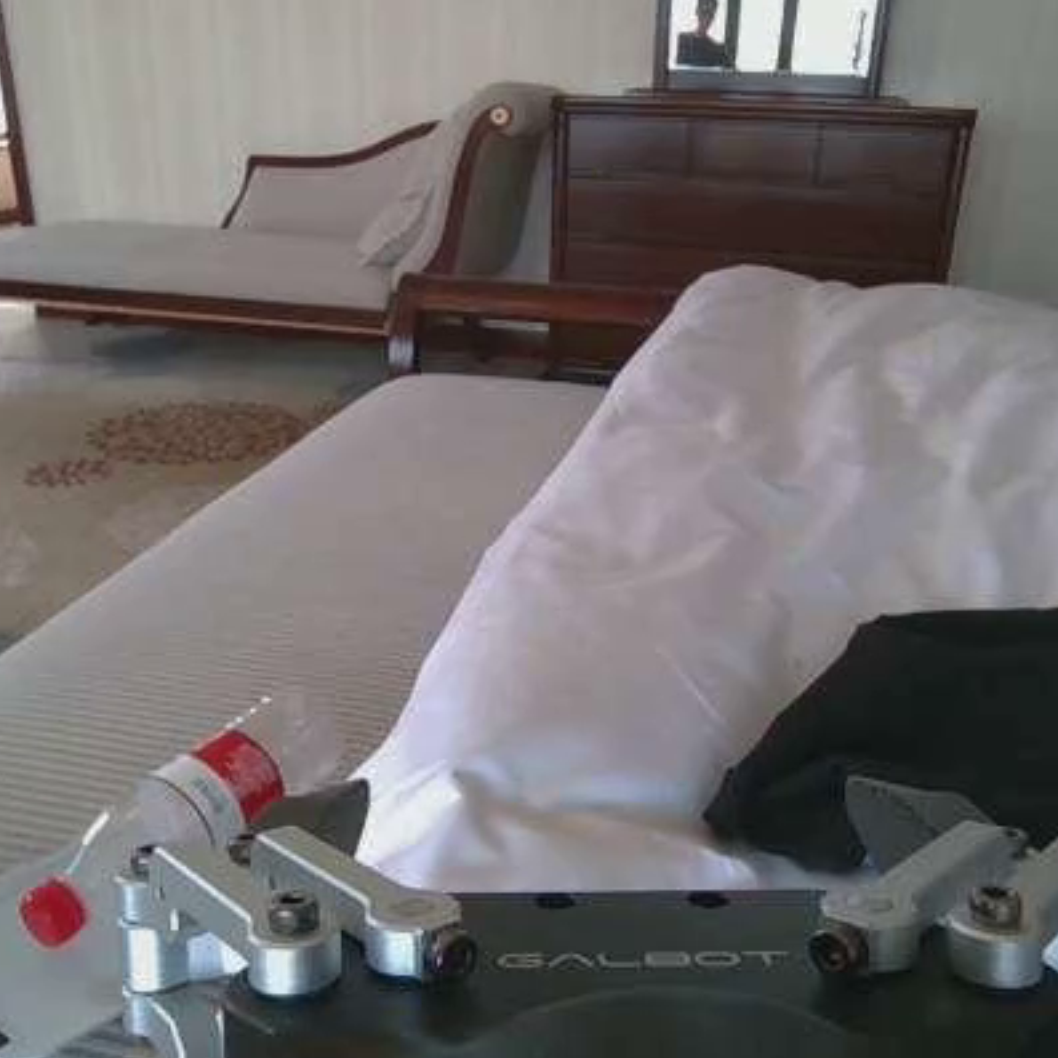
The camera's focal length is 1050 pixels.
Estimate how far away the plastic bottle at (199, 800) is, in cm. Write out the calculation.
Physical size ≈ 20.8 cm
Opposite edges: (19, 913), (326, 721)
Size in pixels = √((326 - 19)² + (913 - 721)²) = 362 px
Depth = focal length × physical size / size in pixels = 1050 × 20.8 / 362 = 60.3 cm
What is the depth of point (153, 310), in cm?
319.9
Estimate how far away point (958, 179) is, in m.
2.87
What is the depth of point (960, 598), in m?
0.61
